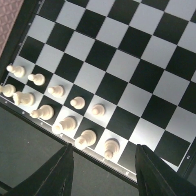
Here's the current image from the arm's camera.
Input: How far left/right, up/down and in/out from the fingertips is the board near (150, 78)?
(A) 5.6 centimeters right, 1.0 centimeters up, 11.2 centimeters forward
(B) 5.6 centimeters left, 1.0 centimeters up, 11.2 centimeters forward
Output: A
